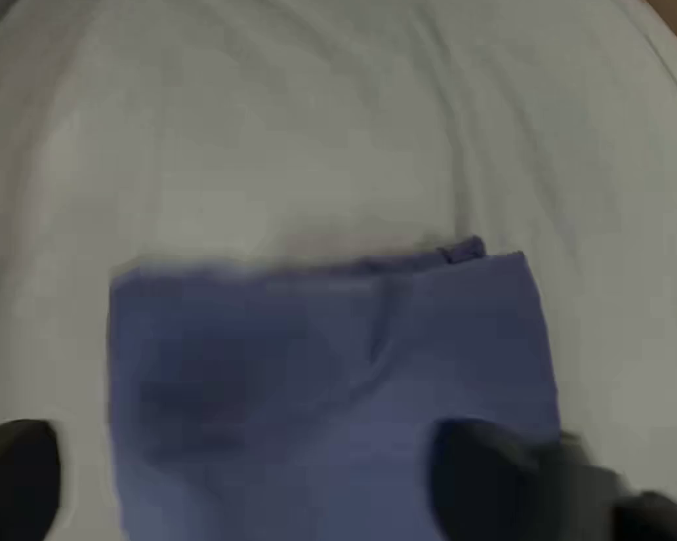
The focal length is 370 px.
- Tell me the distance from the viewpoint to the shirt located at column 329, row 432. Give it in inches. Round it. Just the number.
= 7
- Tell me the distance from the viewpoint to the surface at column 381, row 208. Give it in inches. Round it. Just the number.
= 10
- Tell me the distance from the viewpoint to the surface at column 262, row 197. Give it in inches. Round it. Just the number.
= 9
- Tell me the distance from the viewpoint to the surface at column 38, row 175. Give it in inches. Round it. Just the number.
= 9
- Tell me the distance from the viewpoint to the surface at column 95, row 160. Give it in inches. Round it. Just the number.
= 9
